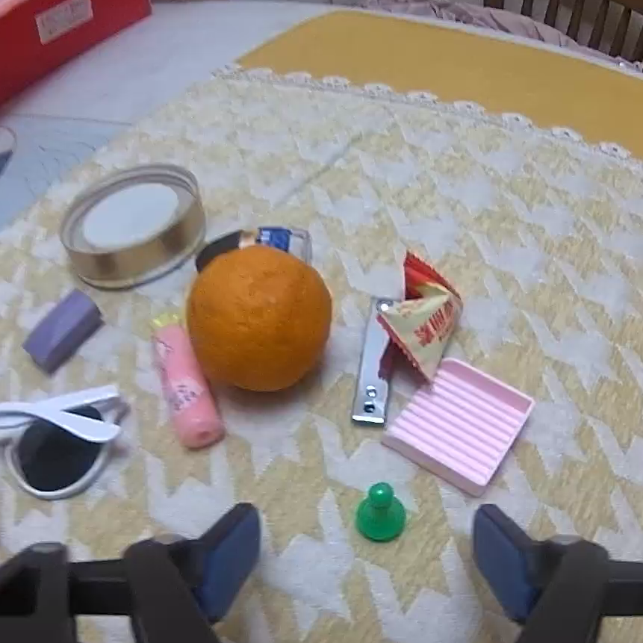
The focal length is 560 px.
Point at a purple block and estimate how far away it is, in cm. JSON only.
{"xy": [63, 329], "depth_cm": 21.9}
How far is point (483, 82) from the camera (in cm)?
38.1
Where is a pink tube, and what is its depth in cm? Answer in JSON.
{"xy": [189, 393], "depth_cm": 19.6}
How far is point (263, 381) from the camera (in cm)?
19.2
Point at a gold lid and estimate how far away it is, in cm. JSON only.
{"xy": [133, 236], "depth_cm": 24.4}
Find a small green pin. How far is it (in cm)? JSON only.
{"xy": [381, 512], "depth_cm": 17.5}
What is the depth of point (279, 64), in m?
0.405
